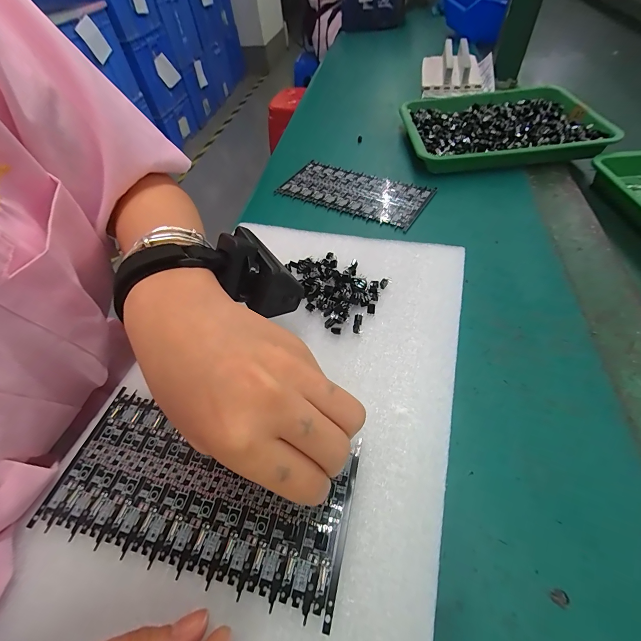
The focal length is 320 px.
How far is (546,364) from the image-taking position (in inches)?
8.39

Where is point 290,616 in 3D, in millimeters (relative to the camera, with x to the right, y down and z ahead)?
(-13, 130, 142)

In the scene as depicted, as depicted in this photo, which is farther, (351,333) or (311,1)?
(311,1)

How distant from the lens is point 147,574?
0.515ft

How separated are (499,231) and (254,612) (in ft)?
1.070

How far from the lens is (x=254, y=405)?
0.117 meters

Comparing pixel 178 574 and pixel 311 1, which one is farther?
pixel 311 1

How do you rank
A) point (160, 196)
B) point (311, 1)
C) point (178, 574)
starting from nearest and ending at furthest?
point (178, 574)
point (160, 196)
point (311, 1)

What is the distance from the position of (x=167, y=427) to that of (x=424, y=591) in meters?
0.161

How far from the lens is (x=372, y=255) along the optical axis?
0.917 ft

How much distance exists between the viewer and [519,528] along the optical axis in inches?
6.35

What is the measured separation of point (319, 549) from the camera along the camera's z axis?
15.6 centimetres

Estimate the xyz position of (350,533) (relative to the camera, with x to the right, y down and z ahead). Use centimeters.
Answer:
(1.5, 10.5, 16.0)

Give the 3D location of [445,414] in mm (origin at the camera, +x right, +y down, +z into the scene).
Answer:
(75, 56, 190)

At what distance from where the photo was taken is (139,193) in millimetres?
237

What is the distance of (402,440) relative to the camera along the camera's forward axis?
184 millimetres

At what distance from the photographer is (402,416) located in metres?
0.192

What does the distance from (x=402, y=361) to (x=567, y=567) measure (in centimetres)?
12.5

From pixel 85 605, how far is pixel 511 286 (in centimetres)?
32.9

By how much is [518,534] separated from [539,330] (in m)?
0.134

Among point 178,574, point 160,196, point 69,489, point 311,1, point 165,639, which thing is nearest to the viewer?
point 165,639

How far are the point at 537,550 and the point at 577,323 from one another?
0.153 metres

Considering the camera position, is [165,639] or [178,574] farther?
[178,574]
